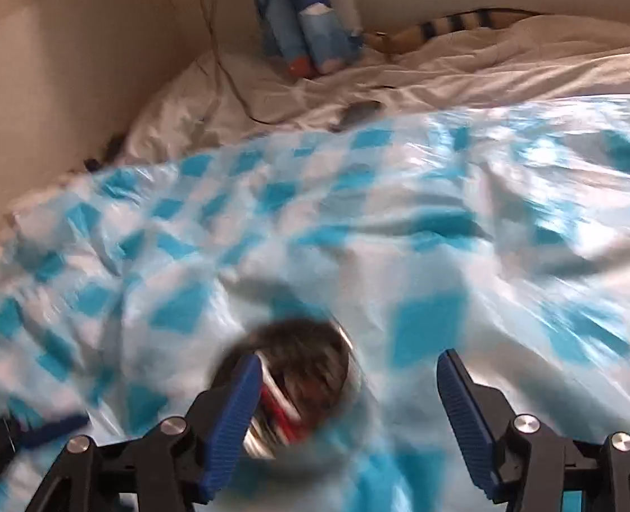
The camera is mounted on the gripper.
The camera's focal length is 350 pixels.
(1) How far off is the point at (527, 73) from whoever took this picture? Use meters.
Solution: Around 0.436m.
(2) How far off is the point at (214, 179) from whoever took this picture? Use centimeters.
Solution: I'd estimate 58.3cm.
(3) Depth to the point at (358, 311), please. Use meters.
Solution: Depth: 0.260m.
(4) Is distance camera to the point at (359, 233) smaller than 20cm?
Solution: No
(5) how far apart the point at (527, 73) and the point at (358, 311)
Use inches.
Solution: My estimate is 19.7in.
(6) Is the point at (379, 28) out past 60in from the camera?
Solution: No
